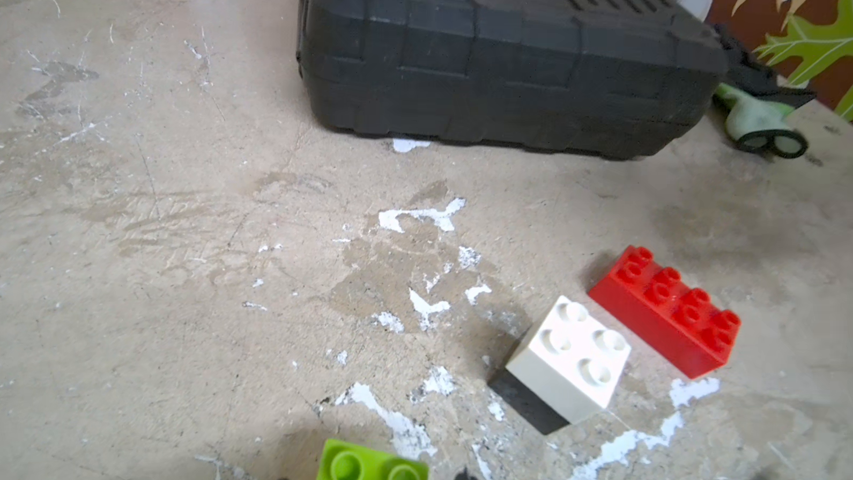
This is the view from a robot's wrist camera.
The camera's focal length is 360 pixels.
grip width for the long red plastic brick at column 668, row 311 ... 37 millimeters
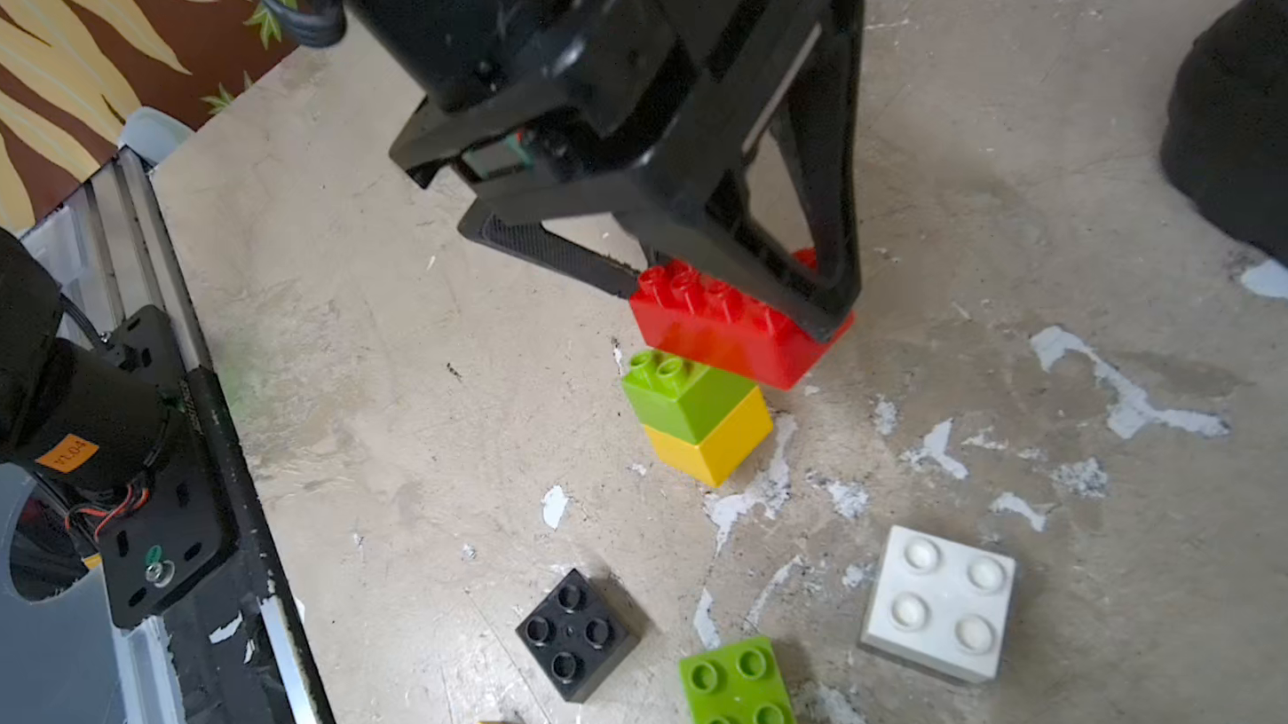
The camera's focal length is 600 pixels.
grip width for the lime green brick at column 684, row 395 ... 24 millimeters
